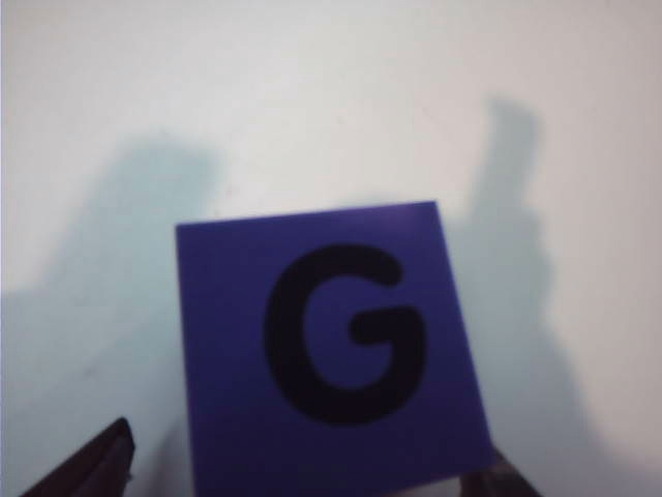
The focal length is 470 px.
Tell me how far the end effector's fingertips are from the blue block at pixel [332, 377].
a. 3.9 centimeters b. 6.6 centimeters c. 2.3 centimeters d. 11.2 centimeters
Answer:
c. 2.3 centimeters
